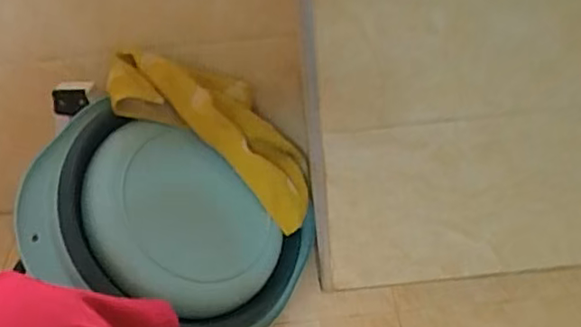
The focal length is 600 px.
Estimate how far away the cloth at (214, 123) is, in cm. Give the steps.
Edges: (115, 54), (309, 196)
True span ≈ 33.3 cm
Apparent span = √((309 − 115)² + (196 − 54)²) = 240 px
Distance from the camera = focal length × true span / apparent span = 600 × 33.3 / 240 = 83.2 cm
